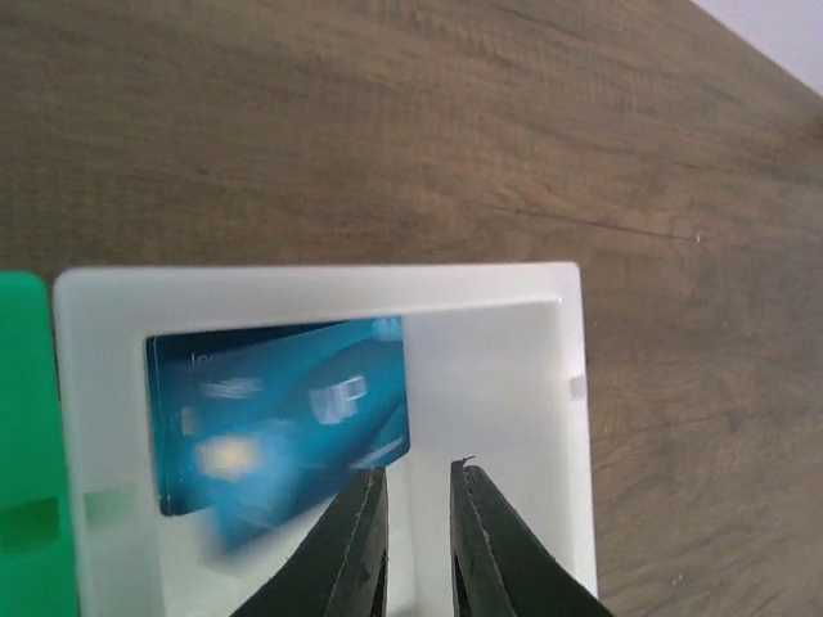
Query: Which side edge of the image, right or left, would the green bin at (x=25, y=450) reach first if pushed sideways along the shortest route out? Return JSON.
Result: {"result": "left"}
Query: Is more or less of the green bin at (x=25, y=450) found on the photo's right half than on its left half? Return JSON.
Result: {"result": "less"}
